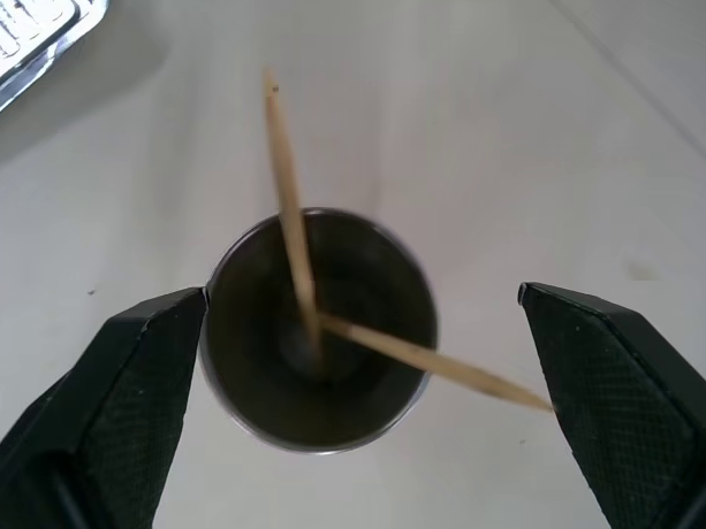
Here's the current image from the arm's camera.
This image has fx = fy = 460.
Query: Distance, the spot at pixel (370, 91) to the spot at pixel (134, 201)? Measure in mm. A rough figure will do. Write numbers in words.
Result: One hundred thirty millimetres.
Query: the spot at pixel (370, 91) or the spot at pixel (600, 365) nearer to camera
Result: The spot at pixel (600, 365).
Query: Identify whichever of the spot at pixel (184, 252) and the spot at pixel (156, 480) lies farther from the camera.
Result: The spot at pixel (184, 252).
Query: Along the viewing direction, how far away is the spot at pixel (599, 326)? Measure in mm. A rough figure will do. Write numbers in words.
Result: Seventy-four millimetres.
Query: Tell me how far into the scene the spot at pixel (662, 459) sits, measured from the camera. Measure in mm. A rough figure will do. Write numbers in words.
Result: Sixty-one millimetres.
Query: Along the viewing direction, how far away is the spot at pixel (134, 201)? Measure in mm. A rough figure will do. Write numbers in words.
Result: Two hundred eighteen millimetres.
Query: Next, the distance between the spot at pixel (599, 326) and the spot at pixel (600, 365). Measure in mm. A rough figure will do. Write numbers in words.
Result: Six millimetres.
